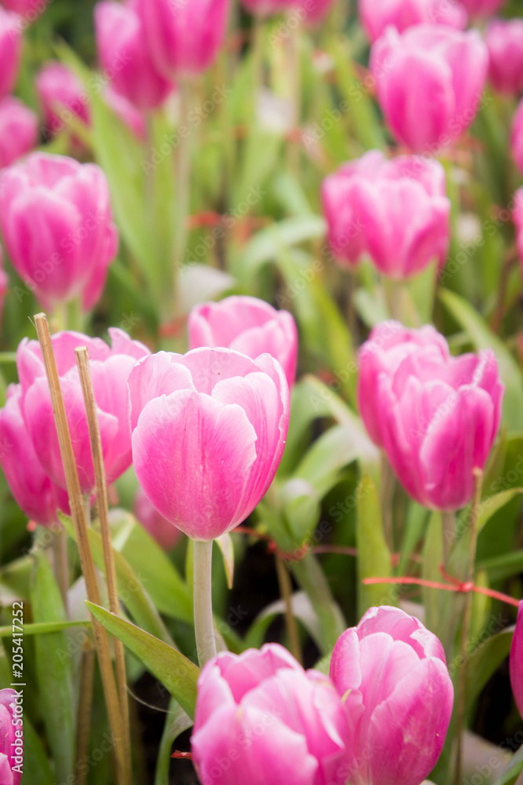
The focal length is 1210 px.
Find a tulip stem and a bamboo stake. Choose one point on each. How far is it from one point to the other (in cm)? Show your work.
Tulip stem: at (203, 601), depth: about 42.1 cm
Bamboo stake: at (103, 528), depth: about 41.6 cm
Gap in the image plane: about 4.3 cm
Depth gap = 42.1 - 41.6 = 0.5 cm
Total distance = sqrt(gap in the image plane^2 + depth gap^2) = sqrt(4.3^2 + 0.5^2) = 4.3 cm
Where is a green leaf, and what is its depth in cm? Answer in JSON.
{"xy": [371, 549], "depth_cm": 51.1}
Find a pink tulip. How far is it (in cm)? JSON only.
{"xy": [206, 435], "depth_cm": 38.7}
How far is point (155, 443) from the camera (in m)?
0.390
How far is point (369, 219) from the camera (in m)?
0.642
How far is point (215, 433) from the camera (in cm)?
38.7
